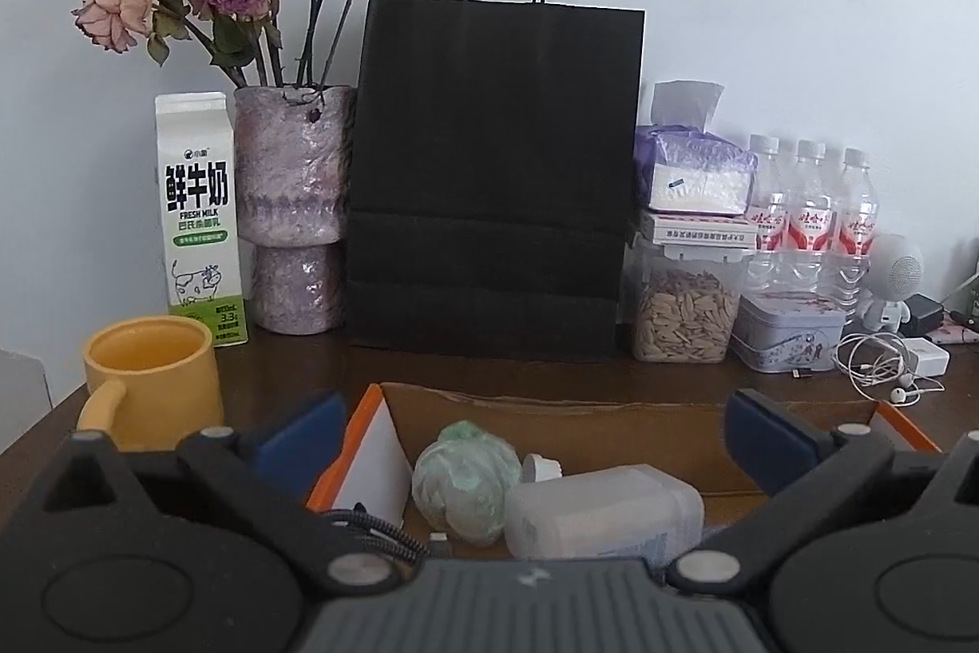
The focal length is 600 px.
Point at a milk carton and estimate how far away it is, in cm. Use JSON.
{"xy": [196, 134], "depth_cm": 45.4}
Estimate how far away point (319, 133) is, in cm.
50.9
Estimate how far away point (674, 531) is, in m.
0.256
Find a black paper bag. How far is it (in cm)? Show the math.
Pixel: (493, 127)
Edges: (355, 123), (633, 141)
Span in the image = √((633 - 355)² + (141 - 123)²) = 279 px
Real span ≈ 24.8 cm
Distance from the camera = focal length · real span / span in the image = 600 · 24.8 / 279 = 53.3 cm
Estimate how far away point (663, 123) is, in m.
0.589
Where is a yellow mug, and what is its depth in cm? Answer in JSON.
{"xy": [169, 376], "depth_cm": 30.5}
